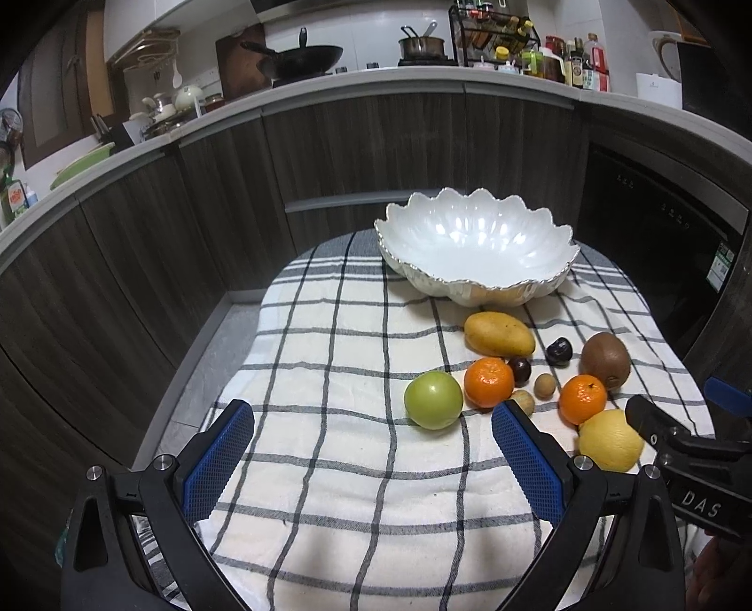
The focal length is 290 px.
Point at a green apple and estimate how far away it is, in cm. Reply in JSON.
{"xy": [434, 393], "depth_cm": 21.0}
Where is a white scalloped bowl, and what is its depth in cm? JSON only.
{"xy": [476, 249], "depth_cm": 43.0}
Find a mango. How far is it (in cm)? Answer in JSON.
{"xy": [494, 333], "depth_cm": 26.3}
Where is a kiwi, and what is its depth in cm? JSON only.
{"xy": [604, 359], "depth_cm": 20.5}
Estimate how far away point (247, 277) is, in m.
1.09
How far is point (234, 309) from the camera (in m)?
1.19
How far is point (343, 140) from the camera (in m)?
0.72
